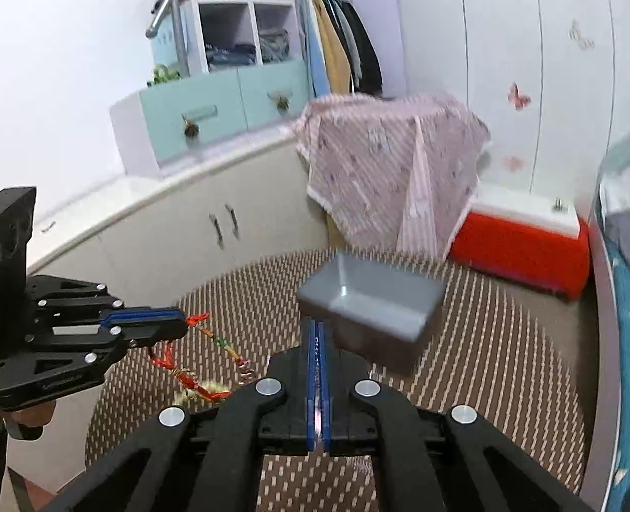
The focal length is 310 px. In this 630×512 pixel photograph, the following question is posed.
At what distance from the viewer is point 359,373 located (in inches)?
3.49

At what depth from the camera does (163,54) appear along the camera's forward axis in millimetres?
898

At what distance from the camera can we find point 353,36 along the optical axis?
47.23 inches

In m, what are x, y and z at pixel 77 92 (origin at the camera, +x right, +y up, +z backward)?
(-0.904, 0.619, -0.792)

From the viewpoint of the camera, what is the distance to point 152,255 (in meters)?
0.79

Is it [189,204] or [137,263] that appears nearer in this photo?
[137,263]

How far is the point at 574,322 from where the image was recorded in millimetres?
1037

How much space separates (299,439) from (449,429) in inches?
1.42

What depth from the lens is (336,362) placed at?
0.09 metres

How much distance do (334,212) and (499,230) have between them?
755 millimetres

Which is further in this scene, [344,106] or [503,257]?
[503,257]

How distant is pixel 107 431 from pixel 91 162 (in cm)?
110.7

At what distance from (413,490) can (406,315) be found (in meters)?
0.33

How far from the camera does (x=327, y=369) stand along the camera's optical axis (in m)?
0.09

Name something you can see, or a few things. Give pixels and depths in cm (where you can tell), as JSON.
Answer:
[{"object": "bracelet", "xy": [210, 350]}, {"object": "red-and-white box", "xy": [520, 235], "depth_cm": 115.7}]

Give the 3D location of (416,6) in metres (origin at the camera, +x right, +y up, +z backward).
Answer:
(0.527, 1.279, -1.143)

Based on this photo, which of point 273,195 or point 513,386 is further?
point 273,195

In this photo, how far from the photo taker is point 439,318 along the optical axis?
32.9cm
